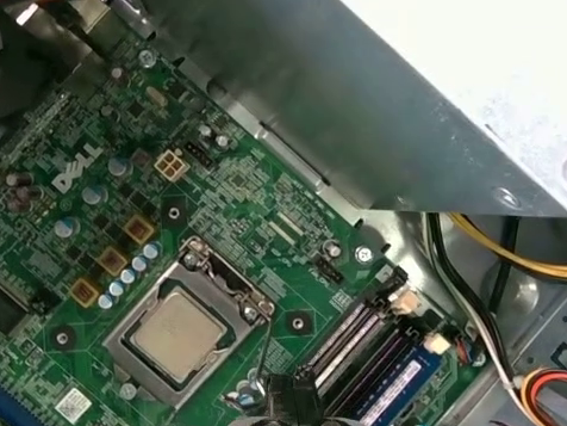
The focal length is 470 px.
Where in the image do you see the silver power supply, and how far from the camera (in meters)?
(419, 34), 0.075 meters

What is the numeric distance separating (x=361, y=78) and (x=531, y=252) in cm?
18.7

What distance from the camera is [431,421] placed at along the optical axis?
0.224m

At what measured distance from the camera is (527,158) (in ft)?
0.252

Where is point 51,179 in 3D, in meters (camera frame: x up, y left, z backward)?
(0.015, 0.105, -0.208)

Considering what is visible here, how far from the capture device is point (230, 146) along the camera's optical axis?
21.4 cm

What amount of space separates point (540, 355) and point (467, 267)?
0.054 metres

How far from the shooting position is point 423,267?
23.0cm

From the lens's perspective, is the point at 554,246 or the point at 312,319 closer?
the point at 312,319

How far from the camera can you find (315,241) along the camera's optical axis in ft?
0.716

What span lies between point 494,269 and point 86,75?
21.0 centimetres

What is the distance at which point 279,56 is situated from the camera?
0.399 ft

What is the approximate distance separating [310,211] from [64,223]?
0.364 feet

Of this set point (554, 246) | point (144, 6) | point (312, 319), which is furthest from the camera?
point (554, 246)

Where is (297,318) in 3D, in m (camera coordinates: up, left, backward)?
(-0.048, -0.006, -0.218)

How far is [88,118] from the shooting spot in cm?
20.9

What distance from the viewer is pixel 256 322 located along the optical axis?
21.3 cm

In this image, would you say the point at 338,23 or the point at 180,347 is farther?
the point at 180,347
